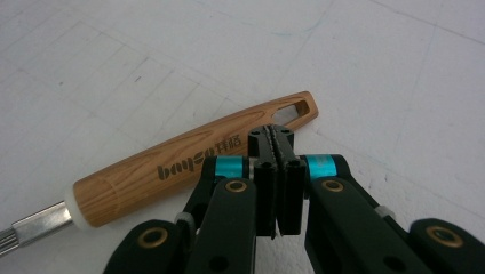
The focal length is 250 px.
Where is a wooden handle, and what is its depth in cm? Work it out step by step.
Location: (160, 170)
Edges: (79, 207), (314, 102)
Apparent span = √((314 - 79)² + (207 - 102)²) = 257 px
Actual span ≈ 11.7 cm
Depth = focal length × actual span / apparent span = 250 × 11.7 / 257 = 11.4 cm
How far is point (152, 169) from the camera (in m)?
0.10
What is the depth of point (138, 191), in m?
0.10
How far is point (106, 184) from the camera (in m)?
0.10
